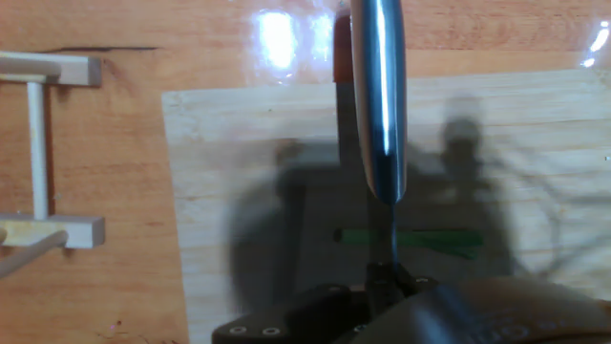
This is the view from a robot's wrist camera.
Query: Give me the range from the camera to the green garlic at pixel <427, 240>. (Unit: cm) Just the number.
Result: 31.4
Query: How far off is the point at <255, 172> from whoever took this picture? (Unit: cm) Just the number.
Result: 30.4
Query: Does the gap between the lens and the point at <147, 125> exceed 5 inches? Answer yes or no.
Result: Yes
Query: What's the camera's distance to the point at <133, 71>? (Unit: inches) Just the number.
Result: 12.0
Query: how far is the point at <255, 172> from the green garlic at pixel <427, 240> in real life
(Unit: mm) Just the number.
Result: 133
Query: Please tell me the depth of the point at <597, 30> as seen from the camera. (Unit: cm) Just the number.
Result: 31.1
